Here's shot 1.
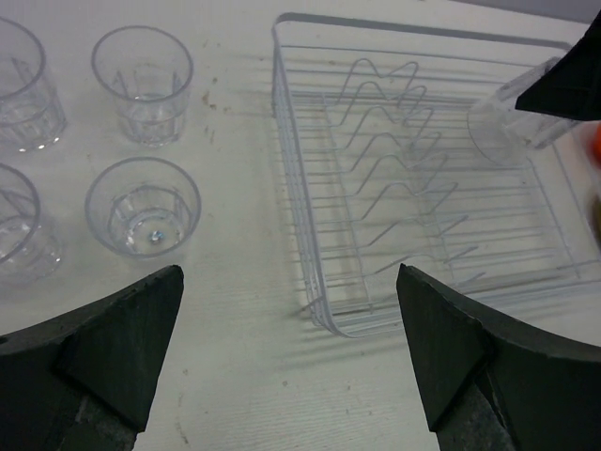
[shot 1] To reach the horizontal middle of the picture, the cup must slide right.
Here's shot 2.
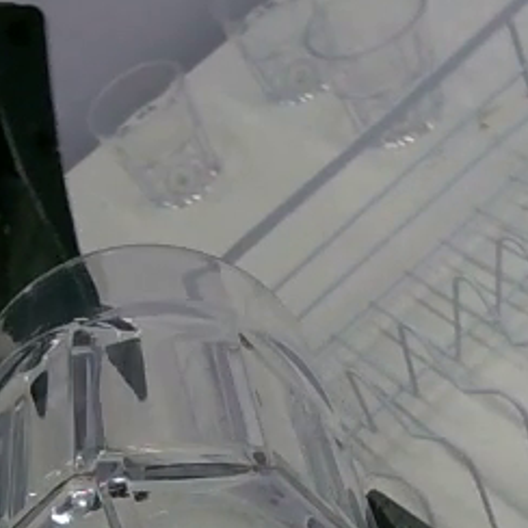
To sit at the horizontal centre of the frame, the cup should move right.
